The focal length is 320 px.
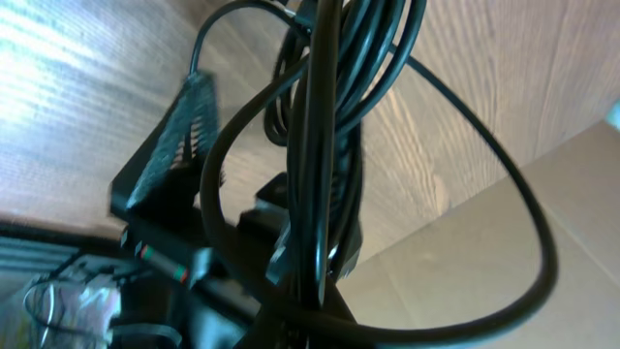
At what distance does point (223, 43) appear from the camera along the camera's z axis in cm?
24.1

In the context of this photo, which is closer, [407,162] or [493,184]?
[407,162]

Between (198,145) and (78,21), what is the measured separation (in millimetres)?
114

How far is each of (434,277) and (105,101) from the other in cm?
74.7

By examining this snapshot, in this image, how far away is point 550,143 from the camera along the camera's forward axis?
685 mm

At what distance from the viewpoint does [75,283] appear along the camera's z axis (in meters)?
0.375

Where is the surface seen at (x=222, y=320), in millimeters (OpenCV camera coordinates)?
(-40, 66, 141)

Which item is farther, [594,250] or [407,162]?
[594,250]

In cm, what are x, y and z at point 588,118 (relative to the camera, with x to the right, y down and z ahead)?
(58.1, -11.8, 65.2)

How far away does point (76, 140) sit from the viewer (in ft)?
0.845

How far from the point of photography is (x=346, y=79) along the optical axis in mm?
110

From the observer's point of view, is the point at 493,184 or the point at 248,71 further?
the point at 493,184

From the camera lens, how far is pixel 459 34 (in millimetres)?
326

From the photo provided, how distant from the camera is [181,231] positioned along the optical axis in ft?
0.493

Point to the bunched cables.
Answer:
(325, 145)

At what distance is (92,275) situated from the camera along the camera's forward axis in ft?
1.238

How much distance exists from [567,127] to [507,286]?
14.05 inches

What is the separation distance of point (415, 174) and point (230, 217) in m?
0.318
